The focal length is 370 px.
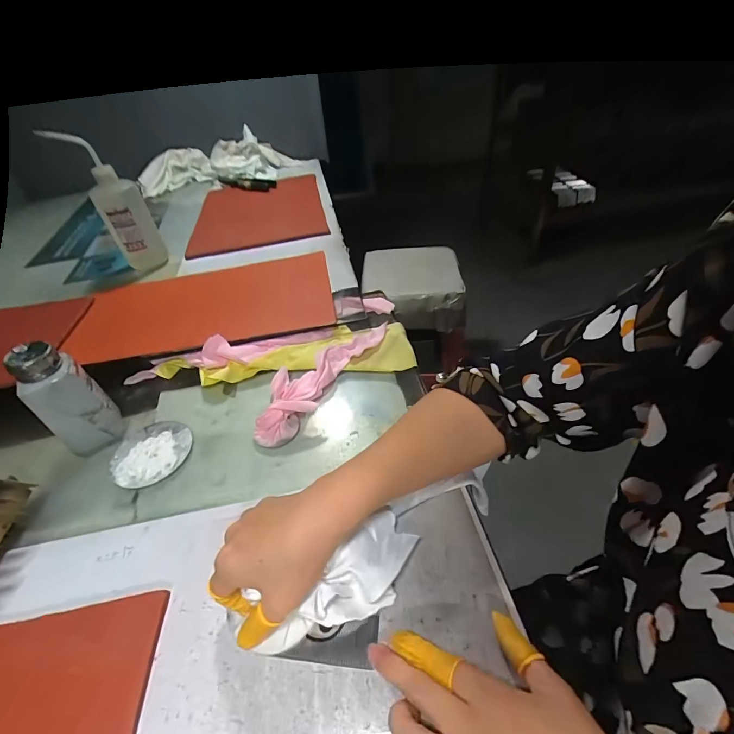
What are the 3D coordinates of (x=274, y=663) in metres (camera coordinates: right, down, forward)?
(-0.065, 0.209, 0.262)

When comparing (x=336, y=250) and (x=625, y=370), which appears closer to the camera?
(x=625, y=370)

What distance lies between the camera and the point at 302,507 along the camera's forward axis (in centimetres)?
26.3

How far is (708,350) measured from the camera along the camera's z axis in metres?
0.174

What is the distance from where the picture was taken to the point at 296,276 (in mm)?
688

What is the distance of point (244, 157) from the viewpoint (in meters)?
1.144

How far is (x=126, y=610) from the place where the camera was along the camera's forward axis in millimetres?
293

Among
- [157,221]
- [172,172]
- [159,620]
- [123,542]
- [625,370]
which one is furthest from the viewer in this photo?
[172,172]

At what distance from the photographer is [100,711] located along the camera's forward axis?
25.1 cm

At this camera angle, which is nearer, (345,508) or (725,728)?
(725,728)

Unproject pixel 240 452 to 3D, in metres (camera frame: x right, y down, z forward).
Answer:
(-0.140, 0.094, 0.409)

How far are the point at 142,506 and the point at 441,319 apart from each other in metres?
0.873

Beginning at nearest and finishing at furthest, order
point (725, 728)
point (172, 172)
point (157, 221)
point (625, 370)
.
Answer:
1. point (725, 728)
2. point (625, 370)
3. point (157, 221)
4. point (172, 172)

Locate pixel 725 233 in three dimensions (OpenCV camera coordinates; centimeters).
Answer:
(15.7, -5.9, 16.3)

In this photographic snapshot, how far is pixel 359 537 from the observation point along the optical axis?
0.929 feet

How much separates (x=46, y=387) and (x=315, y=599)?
32.8 centimetres

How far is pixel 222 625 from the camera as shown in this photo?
0.923 ft

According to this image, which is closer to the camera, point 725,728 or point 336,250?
point 725,728

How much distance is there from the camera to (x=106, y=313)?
0.666 meters

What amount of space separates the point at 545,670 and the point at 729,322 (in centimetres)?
21.7

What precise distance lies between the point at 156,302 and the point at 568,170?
206.7cm

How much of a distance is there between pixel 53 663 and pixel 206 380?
28.9cm

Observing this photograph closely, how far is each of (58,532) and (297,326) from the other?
1.665 feet
